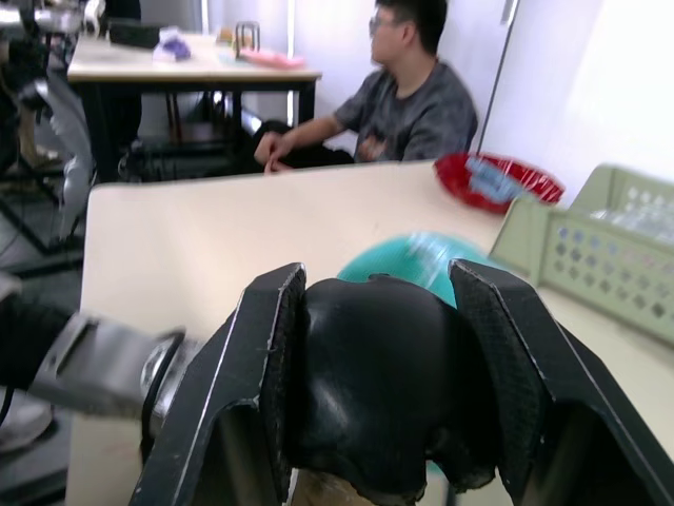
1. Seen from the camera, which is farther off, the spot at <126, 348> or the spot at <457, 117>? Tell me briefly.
The spot at <457, 117> is farther.
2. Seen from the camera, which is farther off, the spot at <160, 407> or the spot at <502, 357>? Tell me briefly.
The spot at <160, 407> is farther.
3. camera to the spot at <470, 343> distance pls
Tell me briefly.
It's 7.8 cm away.
